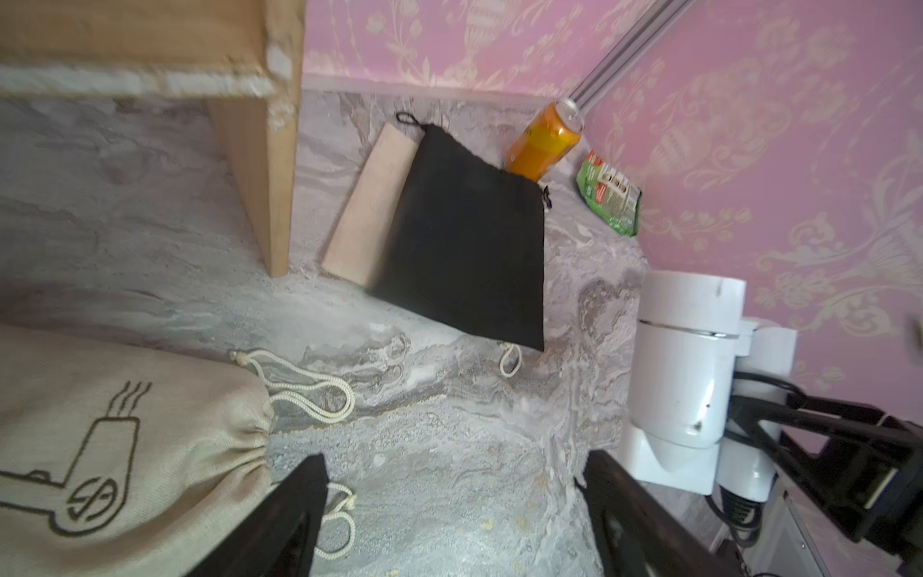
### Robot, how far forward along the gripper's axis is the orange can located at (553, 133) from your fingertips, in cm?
40 centimetres

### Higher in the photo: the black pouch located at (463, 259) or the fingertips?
The black pouch located at (463, 259)

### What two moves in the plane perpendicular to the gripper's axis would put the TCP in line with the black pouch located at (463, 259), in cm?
Right 1 centimetre, down 6 centimetres

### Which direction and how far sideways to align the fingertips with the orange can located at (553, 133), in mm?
Right 125 millimetres

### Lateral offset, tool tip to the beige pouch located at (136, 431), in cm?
Left 18 centimetres

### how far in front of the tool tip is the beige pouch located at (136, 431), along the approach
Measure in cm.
7 centimetres

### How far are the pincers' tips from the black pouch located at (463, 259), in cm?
30 centimetres

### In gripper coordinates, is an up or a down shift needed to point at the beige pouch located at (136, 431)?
Down

